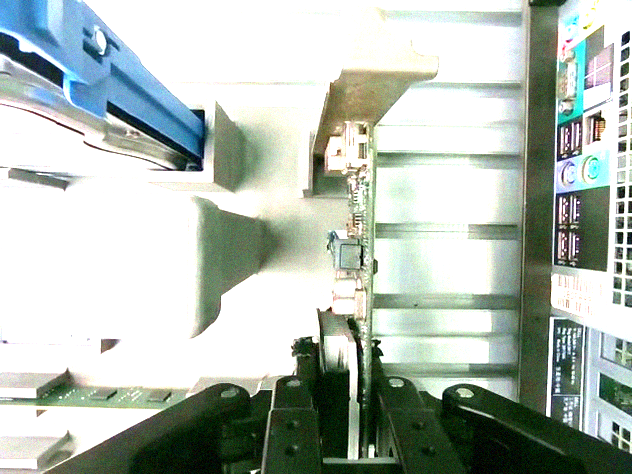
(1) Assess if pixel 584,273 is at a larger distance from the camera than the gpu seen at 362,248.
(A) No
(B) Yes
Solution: (B) Yes
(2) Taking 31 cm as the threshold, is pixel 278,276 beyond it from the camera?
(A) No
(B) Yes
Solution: (A) No
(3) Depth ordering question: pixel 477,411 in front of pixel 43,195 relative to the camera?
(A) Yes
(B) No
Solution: (A) Yes
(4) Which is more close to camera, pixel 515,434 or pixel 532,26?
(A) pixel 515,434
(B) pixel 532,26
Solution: (A) pixel 515,434
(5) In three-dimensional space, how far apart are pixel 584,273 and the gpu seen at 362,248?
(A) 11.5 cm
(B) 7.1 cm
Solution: (A) 11.5 cm
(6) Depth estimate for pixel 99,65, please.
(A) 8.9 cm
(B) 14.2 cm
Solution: (A) 8.9 cm
